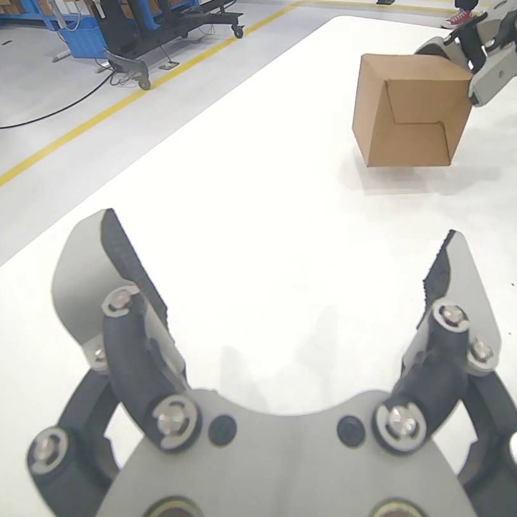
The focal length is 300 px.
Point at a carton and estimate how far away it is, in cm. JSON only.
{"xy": [410, 115], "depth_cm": 25.7}
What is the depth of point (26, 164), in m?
1.429
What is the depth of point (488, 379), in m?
0.077
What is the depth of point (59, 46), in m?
2.768
